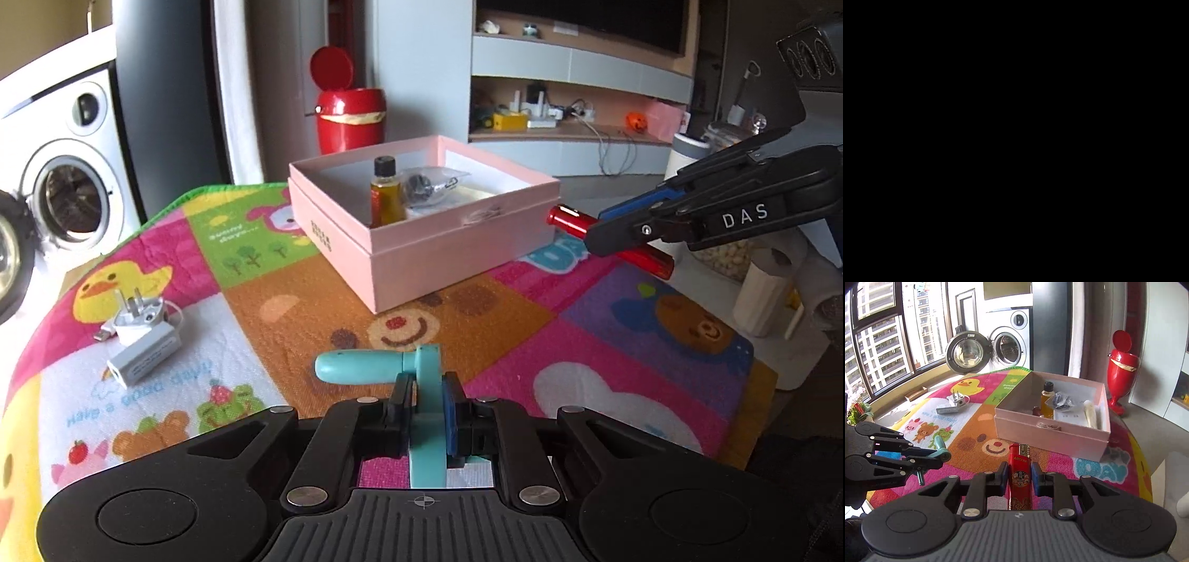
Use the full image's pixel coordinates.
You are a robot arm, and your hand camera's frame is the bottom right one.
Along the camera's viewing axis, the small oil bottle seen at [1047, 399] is 12.8 inches out.
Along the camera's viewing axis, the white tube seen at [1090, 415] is 12.1 inches out.
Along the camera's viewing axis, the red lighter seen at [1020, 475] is 4.7 inches out.
